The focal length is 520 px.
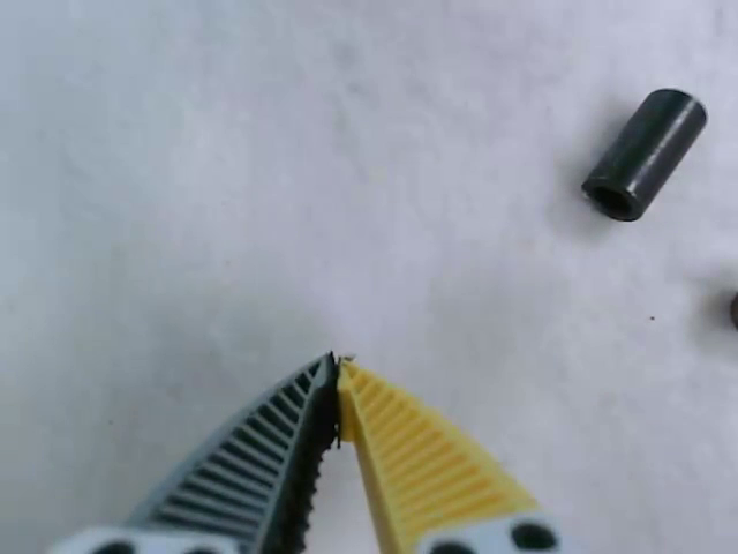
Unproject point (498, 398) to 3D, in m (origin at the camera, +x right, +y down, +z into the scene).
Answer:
(0.034, 0.032, 0.140)

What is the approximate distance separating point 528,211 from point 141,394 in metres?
0.119

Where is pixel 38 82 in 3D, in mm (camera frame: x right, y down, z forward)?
(-101, -60, 159)

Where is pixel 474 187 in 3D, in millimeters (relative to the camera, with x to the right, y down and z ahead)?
(30, -27, 152)

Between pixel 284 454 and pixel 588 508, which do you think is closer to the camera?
pixel 284 454

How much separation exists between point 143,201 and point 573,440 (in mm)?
137

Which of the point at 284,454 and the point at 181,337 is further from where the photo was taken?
the point at 181,337

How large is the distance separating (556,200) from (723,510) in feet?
0.304

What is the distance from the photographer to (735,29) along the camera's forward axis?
16.0 centimetres

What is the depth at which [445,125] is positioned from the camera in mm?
155

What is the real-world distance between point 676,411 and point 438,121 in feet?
0.340

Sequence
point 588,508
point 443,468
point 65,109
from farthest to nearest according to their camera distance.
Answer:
point 65,109, point 588,508, point 443,468

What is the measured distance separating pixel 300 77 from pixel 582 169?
0.088m

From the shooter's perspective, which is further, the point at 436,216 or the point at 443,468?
the point at 436,216

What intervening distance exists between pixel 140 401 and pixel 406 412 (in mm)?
77

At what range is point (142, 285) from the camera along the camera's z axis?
5.77 inches

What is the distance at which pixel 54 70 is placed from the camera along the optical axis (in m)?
0.159

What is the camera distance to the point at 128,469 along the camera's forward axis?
137 millimetres

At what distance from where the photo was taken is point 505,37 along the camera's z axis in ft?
0.526

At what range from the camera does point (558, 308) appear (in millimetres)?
145

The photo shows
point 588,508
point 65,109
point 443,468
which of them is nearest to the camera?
point 443,468

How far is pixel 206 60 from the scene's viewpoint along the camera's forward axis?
0.160 metres

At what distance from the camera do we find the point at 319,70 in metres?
0.159
